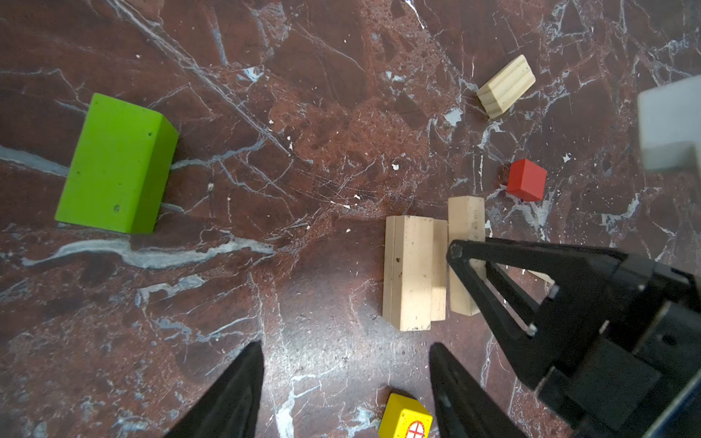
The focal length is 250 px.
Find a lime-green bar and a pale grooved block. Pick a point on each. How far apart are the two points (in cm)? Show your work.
Lime-green bar: at (120, 166), depth ≈ 12.6 cm
Pale grooved block: at (497, 95), depth ≈ 22.8 cm
Offset in the image plane ≈ 26.8 cm
Depth offset = 22.8 - 12.6 = 10.2 cm
Straight-line distance = √(offset in the image plane² + depth offset²) = √(26.8² + 10.2²) = 28.7 cm
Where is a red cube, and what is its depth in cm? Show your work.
Position in the image: (527, 177)
Edges: (509, 177), (545, 183)
Apparent size = √((545 - 509)² + (183 - 177)²) = 36 px
Real size ≈ 3.5 cm
Distance = focal length · real size / apparent size = 250 · 3.5 / 36 = 24.3 cm
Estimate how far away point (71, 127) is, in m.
0.142
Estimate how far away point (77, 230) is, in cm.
14.0
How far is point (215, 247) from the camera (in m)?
0.161
